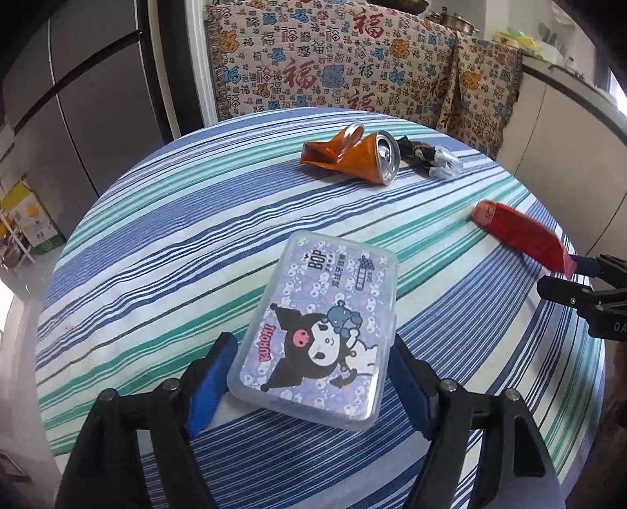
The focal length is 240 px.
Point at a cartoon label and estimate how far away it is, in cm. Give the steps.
Location: (327, 320)
Edges: (268, 305), (388, 341)
Span in pixels = sqrt((388 - 268)**2 + (341 - 305)**2) = 125 px
Real span ~ 5.3 cm
Depth = focal length * real span / span in pixels = 240 * 5.3 / 125 = 10.2 cm
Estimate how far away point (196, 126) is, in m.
0.673
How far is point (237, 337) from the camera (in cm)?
12.4
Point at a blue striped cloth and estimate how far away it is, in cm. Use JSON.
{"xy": [171, 260], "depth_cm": 15.7}
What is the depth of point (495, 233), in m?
0.178
